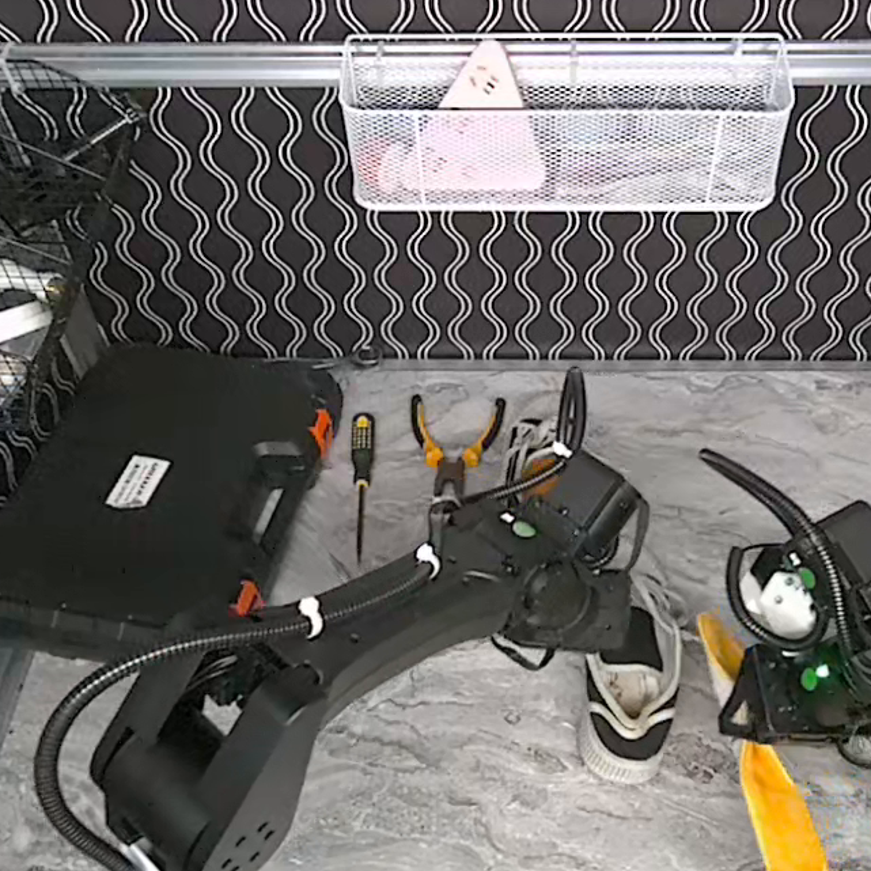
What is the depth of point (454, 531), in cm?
65.1
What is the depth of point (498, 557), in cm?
63.8
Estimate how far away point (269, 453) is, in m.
1.053
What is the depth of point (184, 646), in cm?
47.5
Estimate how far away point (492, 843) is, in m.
0.873
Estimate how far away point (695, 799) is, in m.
0.902
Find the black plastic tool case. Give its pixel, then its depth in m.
(146, 514), 1.020 m
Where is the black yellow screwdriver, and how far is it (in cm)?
(363, 424), 113.5 cm
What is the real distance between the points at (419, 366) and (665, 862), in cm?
66.0
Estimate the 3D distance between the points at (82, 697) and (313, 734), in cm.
10.8
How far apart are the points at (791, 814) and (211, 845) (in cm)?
45.1
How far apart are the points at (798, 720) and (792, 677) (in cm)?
3.1
